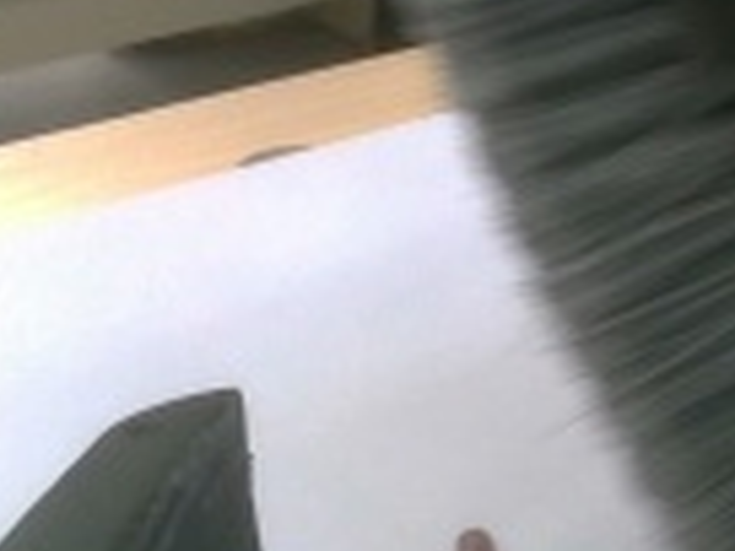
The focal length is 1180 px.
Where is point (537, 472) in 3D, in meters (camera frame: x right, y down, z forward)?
(0.045, 0.051, 0.299)

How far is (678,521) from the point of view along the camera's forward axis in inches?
6.53

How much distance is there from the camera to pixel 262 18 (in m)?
1.679

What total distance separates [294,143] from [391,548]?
26.2 cm

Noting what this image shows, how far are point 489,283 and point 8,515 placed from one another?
16.4 centimetres

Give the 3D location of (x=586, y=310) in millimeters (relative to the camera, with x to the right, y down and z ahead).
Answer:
(31, 5, 163)

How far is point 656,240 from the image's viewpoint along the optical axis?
16.3 cm

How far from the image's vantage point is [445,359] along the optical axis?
0.341m

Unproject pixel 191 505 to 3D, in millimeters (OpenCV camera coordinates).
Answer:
(-12, 16, 84)

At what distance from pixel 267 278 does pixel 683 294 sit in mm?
227

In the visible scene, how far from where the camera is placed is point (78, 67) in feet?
5.203

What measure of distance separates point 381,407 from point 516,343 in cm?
5.1

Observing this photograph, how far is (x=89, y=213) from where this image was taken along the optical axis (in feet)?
1.345

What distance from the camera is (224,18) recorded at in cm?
165.4

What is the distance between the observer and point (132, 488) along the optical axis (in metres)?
0.082

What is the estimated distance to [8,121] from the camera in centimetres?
157.4
